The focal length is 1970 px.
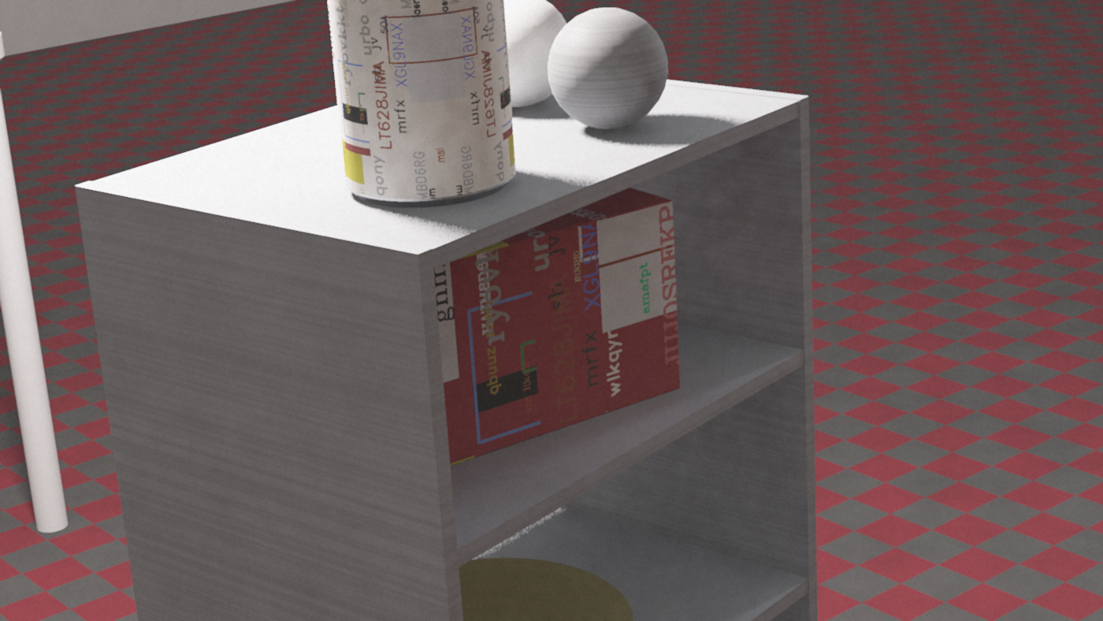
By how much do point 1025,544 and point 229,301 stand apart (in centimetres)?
99.7

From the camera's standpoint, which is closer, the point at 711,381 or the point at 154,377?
the point at 154,377

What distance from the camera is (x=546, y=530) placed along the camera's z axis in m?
1.13

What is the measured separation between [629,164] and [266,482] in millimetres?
213

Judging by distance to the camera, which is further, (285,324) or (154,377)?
(154,377)

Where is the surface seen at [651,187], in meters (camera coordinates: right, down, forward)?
(0.053, -0.065, 1.041)

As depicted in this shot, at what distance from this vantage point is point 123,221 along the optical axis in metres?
0.88

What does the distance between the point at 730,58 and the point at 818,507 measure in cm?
187.2

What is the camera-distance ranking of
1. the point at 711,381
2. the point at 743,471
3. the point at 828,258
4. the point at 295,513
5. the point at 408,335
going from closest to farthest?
the point at 408,335
the point at 295,513
the point at 711,381
the point at 743,471
the point at 828,258

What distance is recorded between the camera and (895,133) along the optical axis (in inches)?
116.59

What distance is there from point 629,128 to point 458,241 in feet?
0.58

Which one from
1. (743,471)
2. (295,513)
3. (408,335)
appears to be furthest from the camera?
(743,471)

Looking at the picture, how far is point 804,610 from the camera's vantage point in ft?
3.48

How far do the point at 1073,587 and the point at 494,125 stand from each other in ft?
3.05

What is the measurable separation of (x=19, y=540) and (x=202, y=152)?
3.126 ft

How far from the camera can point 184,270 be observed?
2.827 ft

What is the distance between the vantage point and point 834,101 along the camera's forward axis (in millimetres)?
3175

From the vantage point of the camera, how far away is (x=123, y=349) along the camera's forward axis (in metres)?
0.91

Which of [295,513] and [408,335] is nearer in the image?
[408,335]

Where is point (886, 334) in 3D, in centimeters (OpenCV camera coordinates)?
(36.7, 2.6, 215.7)

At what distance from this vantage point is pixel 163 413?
2.962 ft

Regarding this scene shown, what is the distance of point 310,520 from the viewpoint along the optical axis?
858 mm

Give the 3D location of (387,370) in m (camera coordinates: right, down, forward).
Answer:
(-0.066, 0.024, 0.797)
